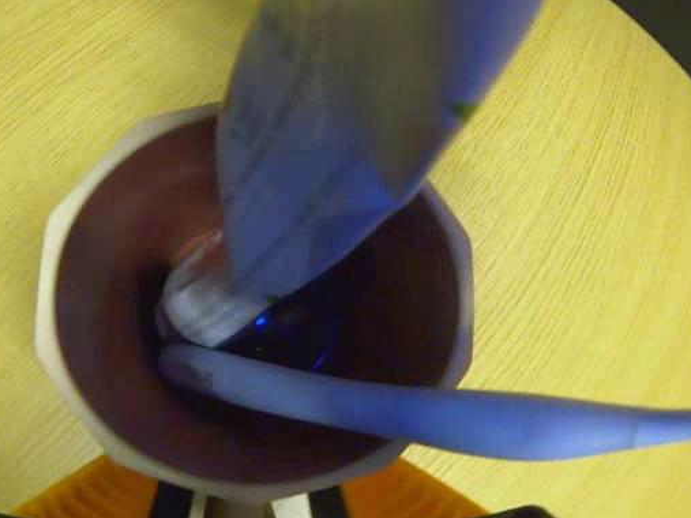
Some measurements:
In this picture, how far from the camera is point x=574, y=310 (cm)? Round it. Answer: 21
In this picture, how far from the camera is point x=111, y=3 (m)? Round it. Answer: 0.18
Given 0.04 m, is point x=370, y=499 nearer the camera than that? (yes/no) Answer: No
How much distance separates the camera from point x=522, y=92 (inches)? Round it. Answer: 9
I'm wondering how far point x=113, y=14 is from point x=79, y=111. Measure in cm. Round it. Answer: 8
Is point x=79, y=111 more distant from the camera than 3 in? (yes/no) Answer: Yes
